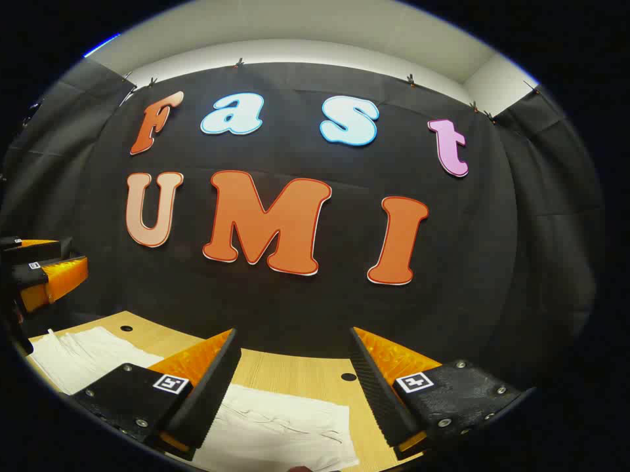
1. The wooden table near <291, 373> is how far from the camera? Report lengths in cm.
51.5
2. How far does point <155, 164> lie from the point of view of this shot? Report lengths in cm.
52.6
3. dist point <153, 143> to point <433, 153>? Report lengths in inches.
38.6
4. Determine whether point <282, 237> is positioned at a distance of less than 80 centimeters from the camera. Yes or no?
Yes
